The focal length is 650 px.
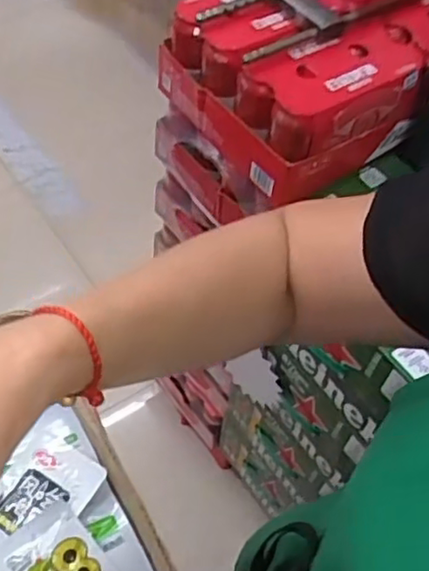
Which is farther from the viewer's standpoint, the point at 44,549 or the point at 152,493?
the point at 152,493

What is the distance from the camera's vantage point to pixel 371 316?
34.2 cm

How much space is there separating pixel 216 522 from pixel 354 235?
1251 mm

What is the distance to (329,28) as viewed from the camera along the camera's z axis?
810mm

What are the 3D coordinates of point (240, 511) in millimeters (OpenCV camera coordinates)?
(61, 524, 1467)

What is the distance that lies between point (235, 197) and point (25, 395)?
68.5 cm

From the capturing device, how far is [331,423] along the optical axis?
86.1 centimetres

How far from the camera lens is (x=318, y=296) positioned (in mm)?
357

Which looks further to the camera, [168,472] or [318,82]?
[168,472]

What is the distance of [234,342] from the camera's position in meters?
0.37

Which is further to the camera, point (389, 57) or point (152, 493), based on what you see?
point (152, 493)

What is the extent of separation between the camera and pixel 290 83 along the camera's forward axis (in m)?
0.77

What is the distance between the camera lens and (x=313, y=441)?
927 mm

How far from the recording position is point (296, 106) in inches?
29.41

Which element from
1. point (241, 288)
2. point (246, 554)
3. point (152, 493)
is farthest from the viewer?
point (152, 493)

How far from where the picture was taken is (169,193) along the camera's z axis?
1042 mm

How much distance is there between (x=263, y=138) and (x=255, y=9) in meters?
0.17

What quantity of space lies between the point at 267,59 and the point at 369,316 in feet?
1.68

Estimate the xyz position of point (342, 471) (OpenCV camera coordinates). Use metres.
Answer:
(0.176, 0.257, 0.894)

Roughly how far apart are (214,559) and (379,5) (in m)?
1.14

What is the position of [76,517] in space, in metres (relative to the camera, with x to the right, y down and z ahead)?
(-0.101, 0.170, 0.452)

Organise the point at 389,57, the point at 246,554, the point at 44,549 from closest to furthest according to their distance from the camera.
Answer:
the point at 44,549
the point at 246,554
the point at 389,57

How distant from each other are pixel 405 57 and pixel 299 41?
123 millimetres
